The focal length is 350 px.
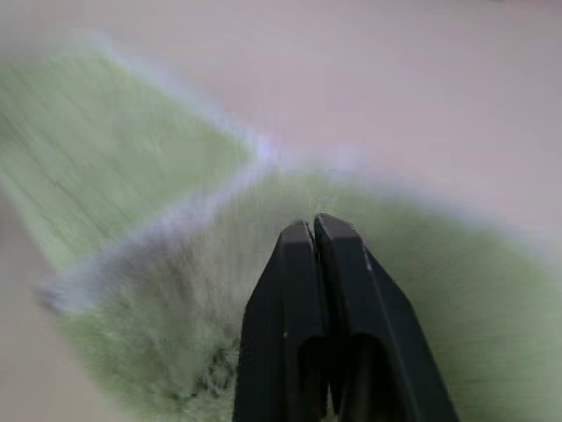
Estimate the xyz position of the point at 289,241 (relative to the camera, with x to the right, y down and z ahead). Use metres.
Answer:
(0.003, 0.007, 0.078)

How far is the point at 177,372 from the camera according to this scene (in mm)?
88

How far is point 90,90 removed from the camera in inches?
9.03

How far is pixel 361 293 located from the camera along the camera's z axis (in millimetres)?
63

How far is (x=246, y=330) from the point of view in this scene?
63 millimetres

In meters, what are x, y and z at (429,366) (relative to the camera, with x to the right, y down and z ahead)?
(0.026, 0.026, 0.057)

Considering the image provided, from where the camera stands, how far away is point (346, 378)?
0.204 ft

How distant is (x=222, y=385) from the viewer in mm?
85

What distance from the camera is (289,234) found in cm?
8.1

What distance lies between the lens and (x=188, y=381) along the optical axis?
8.6 cm

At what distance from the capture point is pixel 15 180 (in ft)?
0.586
